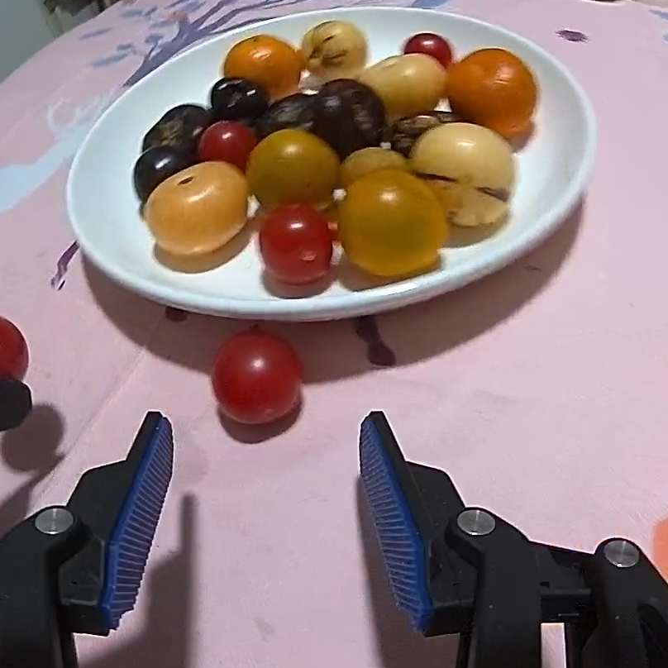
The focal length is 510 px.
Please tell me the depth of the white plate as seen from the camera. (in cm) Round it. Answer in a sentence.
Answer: The white plate is at a depth of 19 centimetres.
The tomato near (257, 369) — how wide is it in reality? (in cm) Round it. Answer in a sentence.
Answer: The real width of the tomato near (257, 369) is roughly 3 centimetres.
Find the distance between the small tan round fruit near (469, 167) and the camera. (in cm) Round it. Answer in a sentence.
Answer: From where the picture was taken, the small tan round fruit near (469, 167) is about 16 centimetres away.
